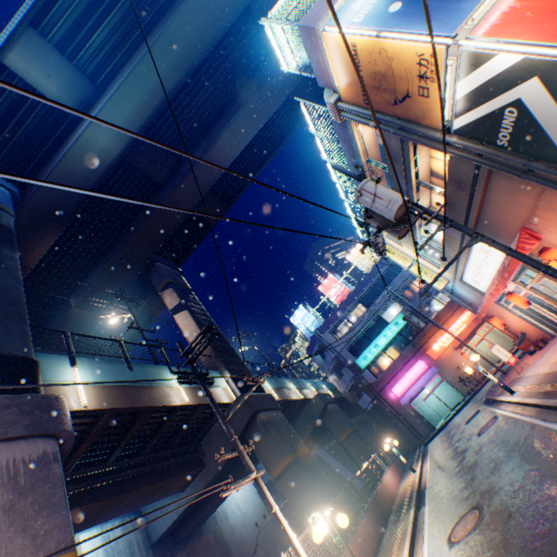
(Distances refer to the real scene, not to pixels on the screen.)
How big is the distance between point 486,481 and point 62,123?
2704cm

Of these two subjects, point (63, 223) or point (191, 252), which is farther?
point (191, 252)

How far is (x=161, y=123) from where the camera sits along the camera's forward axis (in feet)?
68.1

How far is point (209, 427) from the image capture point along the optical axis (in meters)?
17.5

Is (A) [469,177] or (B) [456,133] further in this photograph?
(A) [469,177]

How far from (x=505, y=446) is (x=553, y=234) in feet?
24.0

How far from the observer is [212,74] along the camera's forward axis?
2097cm

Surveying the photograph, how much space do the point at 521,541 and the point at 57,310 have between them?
3042 centimetres

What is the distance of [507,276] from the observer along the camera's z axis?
11469mm

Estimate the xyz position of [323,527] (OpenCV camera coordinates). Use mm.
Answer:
(1252, 6963, 7777)

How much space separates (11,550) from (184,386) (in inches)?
371

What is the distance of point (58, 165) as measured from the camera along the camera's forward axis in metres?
17.3

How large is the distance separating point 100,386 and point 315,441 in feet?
77.3

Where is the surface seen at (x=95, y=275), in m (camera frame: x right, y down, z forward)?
(-15.43, -0.26, 23.45)

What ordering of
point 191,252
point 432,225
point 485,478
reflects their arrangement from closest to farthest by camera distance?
point 485,478 → point 432,225 → point 191,252

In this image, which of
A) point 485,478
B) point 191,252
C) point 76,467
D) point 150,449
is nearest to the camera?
point 485,478

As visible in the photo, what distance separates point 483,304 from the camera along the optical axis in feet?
51.5

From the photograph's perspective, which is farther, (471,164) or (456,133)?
(471,164)

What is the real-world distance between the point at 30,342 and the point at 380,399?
30238 millimetres

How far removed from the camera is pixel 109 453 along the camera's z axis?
1234 centimetres

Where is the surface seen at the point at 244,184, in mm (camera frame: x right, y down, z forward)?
(-3455, -9737, 28719)

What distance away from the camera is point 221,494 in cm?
737

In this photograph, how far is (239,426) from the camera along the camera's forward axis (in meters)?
16.2
